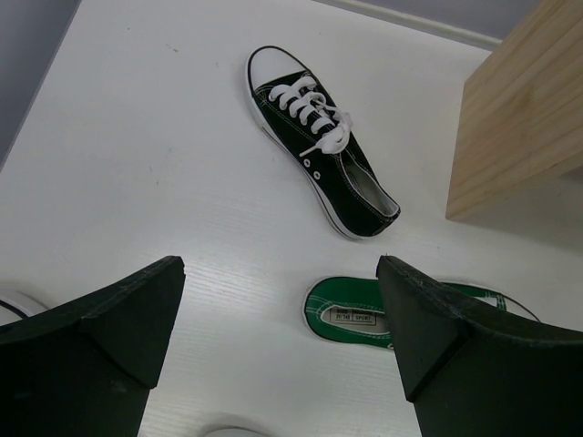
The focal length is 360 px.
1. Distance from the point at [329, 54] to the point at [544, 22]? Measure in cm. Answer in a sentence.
My estimate is 23.1 centimeters.
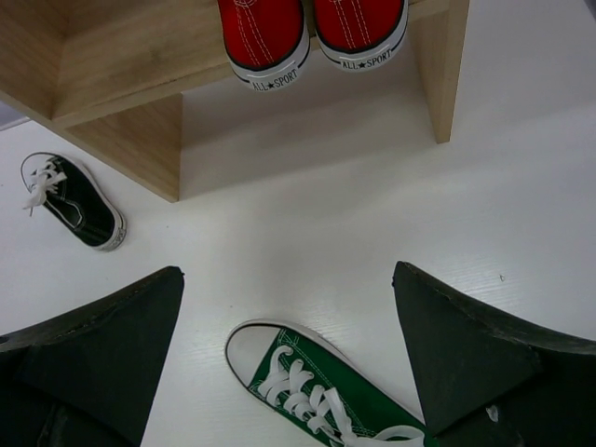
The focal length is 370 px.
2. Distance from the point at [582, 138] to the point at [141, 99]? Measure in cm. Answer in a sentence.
My estimate is 46.9 centimeters.
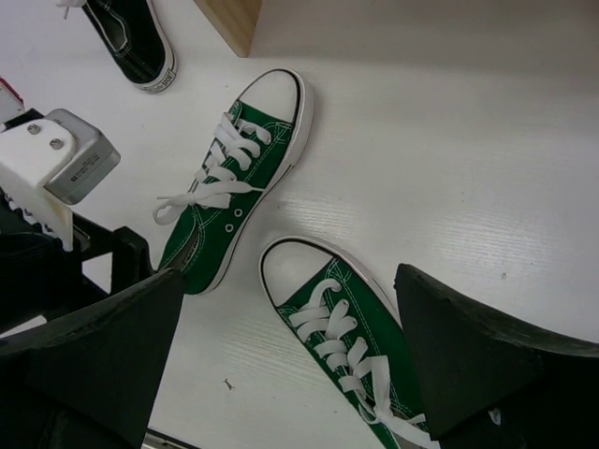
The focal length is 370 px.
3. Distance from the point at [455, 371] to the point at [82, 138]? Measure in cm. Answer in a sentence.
My estimate is 20.1 centimeters.
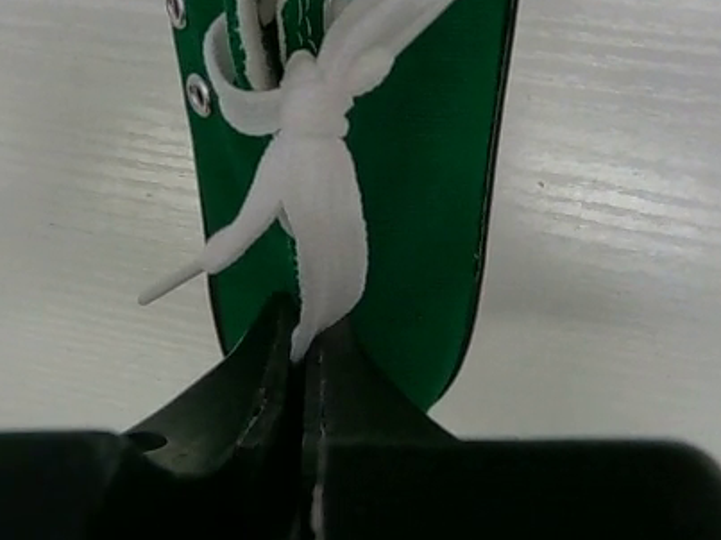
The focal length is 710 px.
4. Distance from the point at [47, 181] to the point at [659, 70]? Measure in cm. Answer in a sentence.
My estimate is 15.9 centimeters.
